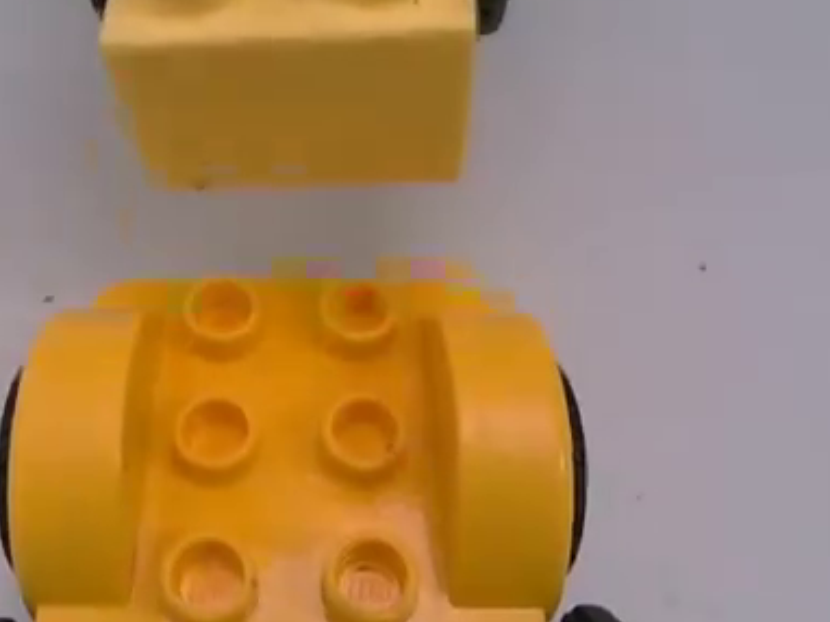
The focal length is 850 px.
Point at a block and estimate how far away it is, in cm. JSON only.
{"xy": [294, 85], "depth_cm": 7.6}
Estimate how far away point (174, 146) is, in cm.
8.3
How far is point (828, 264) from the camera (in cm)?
13.4
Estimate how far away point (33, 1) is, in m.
0.169
